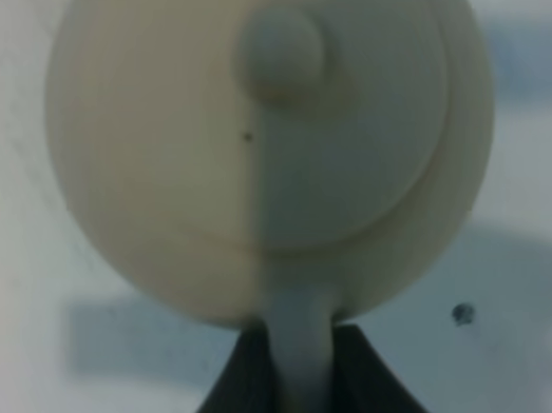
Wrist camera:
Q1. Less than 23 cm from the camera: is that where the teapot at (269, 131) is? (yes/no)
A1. Yes.

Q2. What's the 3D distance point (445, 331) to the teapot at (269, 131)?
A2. 11.0 cm.

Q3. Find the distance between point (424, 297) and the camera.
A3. 22.4 cm.

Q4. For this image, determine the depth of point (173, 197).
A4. 15.2 cm.

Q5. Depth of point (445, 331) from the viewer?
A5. 22.6 cm.

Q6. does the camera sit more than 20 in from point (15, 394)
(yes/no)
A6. No.

